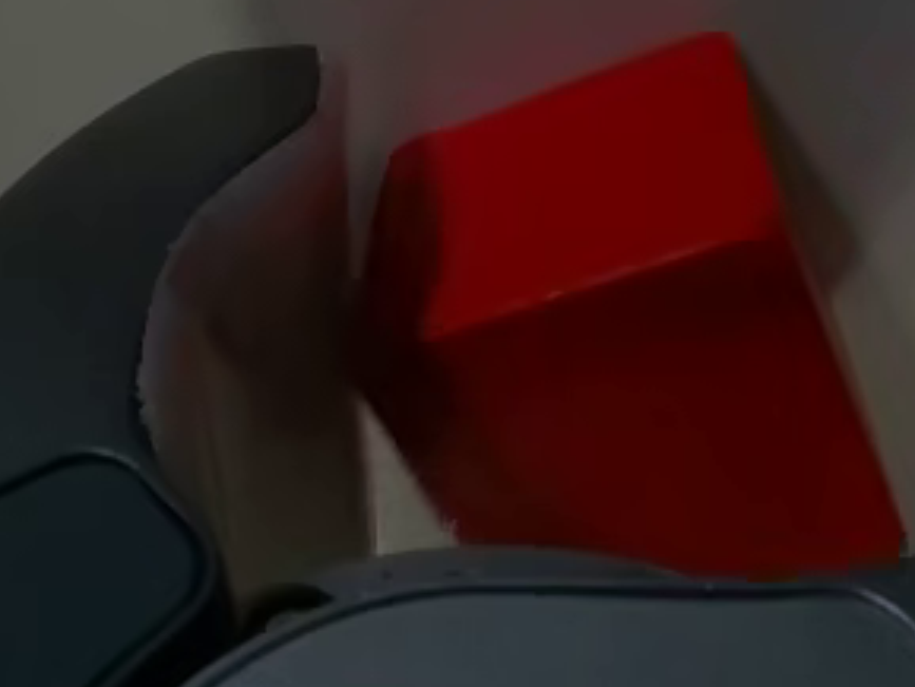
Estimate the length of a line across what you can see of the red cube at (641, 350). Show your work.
Physical size ≈ 4.1 cm
Endpoints: (395, 437), (810, 292)
Size in the image = √((810 - 395)² + (437 - 292)²) = 440 px
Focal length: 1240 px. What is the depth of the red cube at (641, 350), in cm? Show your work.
Depth = focal length × physical size / size in the image = 1240 × 4.1 / 440 = 11.6 cm
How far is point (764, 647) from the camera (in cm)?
5.9
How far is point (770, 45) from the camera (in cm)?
13.3
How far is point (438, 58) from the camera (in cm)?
13.9
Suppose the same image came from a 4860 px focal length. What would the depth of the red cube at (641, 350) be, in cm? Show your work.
Depth = focal length × physical size / size in the image = 4860 × 4.1 / 440 = 45.3 cm
